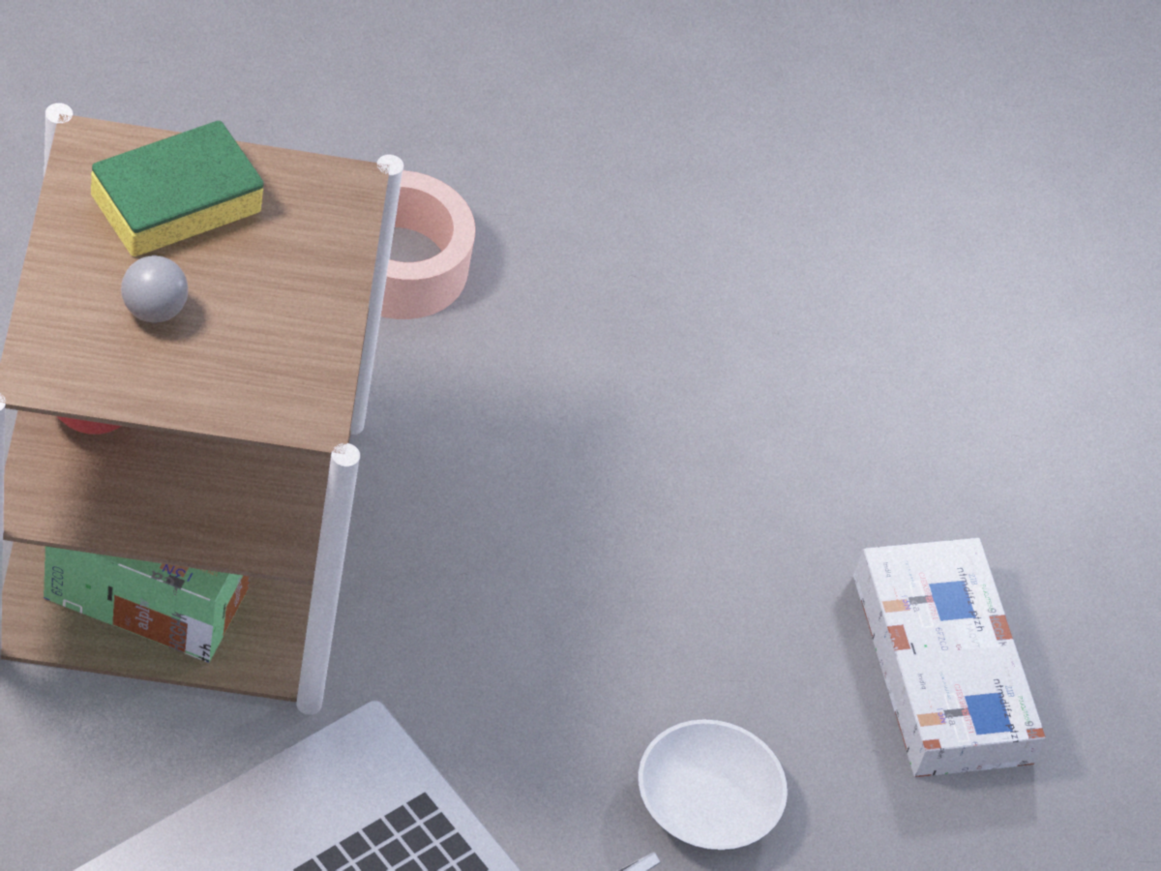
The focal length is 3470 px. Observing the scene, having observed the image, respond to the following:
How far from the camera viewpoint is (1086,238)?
280.1 cm

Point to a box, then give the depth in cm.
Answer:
[948, 657], 248.5 cm

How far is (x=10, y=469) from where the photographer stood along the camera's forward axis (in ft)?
7.648

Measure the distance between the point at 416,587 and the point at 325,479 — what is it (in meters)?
0.169

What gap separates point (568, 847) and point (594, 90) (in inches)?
28.04

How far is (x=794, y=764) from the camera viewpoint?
8.057 feet

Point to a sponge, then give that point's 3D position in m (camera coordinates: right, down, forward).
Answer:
(176, 188), at (-0.265, -0.162, 2.272)

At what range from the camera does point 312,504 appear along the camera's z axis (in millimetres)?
2349

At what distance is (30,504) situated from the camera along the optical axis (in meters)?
2.316

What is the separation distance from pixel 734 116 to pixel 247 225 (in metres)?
0.642

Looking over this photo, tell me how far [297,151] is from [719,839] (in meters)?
0.555

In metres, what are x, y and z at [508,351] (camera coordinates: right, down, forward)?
(-0.055, -0.064, 2.645)

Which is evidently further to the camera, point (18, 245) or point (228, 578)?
point (18, 245)

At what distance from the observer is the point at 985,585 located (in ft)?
8.298

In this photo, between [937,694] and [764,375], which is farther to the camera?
[764,375]

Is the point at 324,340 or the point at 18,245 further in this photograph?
the point at 18,245

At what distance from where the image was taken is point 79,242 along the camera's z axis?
2273mm

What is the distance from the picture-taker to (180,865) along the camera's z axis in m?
2.323

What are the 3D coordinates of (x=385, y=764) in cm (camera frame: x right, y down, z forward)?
(-13.4, 22.7, 239.4)
